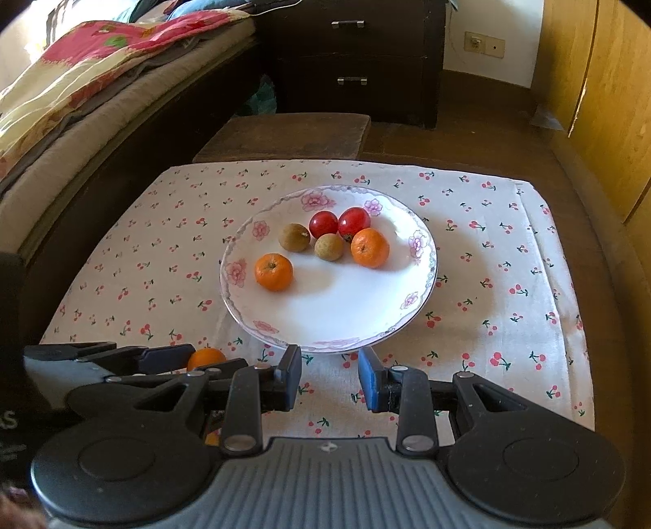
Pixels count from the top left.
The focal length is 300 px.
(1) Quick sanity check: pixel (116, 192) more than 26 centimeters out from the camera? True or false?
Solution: True.
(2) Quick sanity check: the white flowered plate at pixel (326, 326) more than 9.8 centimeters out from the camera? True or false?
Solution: True.
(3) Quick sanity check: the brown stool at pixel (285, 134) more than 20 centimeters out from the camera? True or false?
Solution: True.
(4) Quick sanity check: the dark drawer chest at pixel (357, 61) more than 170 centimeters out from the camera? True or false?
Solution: False.
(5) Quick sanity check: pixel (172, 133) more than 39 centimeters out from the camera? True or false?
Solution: True.
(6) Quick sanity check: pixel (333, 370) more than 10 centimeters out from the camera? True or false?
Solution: True.
